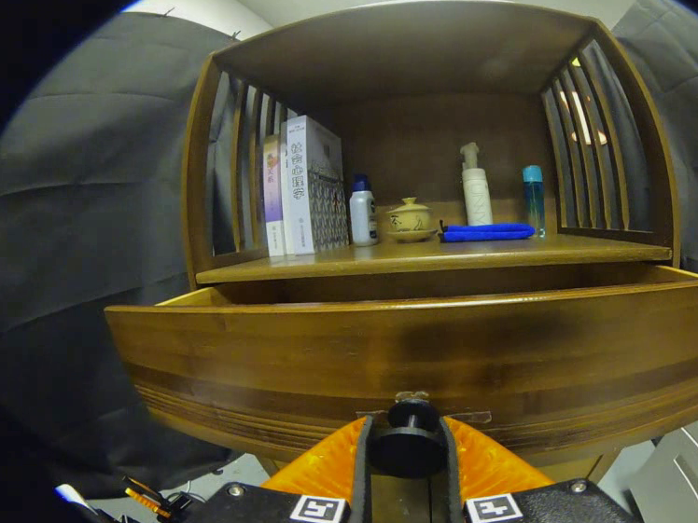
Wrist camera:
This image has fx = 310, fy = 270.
[INFO] the small bottle @ (362, 211) ↔ the blue cloth @ (487, 232) distance: 20.0cm.
[INFO] the surface at (589, 174) ↔ the teapot @ (410, 219) distance: 30.2cm.
[INFO] the blue-capped bottle @ (534, 199) ↔ the pump bottle @ (475, 184) distance: 10.6cm.
[INFO] the surface at (314, 365) ↔ the surface at (211, 278) distance: 23.2cm.
